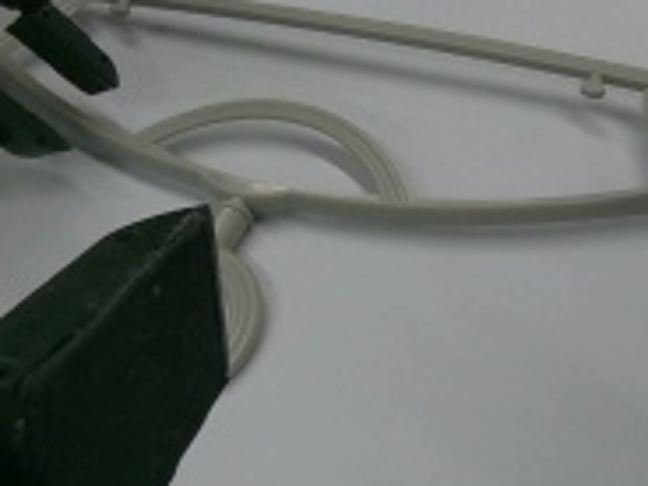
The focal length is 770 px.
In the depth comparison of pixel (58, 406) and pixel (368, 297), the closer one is pixel (58, 406).
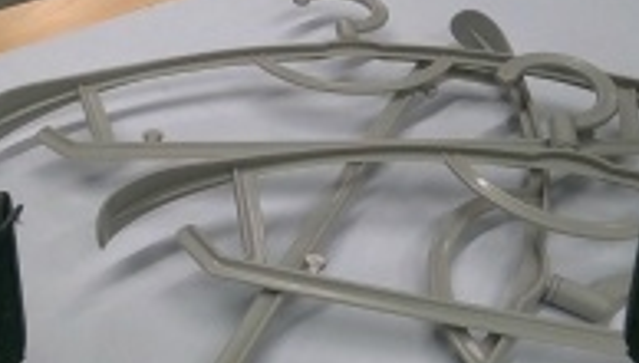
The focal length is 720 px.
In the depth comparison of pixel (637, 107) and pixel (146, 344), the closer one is pixel (146, 344).
